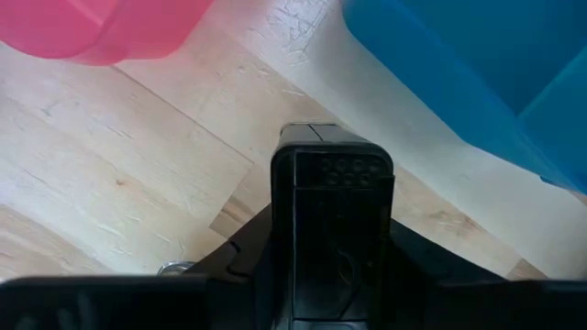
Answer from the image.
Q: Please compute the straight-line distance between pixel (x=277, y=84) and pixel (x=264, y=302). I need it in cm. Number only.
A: 10.7
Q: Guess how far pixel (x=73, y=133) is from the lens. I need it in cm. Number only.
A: 14.9
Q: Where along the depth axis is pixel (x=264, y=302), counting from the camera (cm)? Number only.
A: 7.1
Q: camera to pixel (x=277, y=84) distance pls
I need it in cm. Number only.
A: 14.8
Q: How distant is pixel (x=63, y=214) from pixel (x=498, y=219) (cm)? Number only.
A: 24.0
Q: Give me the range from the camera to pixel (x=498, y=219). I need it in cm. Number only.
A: 16.9
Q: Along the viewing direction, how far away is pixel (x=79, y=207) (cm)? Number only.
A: 15.7
